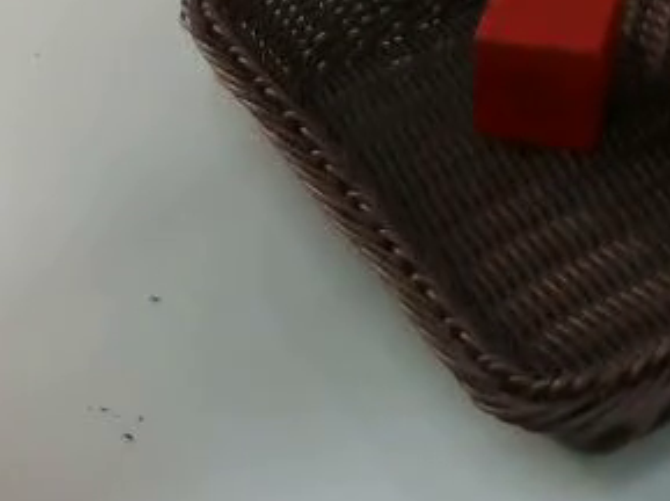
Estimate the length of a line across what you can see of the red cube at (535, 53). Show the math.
True size ≈ 5.2 cm
Edges: (477, 43), (611, 66)
Apparent size = sqrt((611 - 477)^2 + (66 - 43)^2) = 136 px
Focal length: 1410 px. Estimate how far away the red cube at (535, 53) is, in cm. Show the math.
Distance from the camera = focal length * true size / apparent size = 1410 * 5.2 / 136 = 53.9 cm
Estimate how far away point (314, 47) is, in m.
0.613
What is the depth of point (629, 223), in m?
0.539
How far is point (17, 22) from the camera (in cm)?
68.5
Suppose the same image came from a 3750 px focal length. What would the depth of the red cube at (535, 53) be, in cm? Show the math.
Distance from the camera = focal length * true size / apparent size = 3750 * 5.2 / 136 = 143.4 cm
